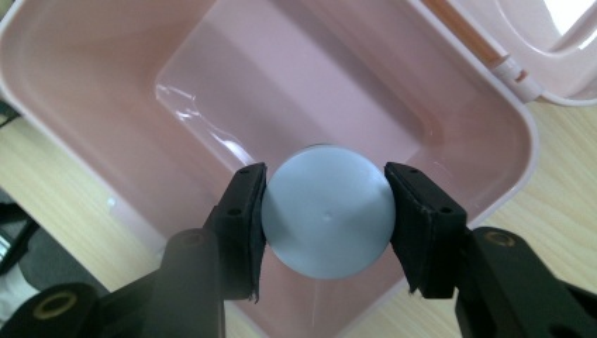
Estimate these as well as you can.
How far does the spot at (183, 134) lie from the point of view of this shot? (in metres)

0.262

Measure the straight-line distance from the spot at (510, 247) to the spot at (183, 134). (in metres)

0.248

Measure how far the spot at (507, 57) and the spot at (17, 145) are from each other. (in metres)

0.391

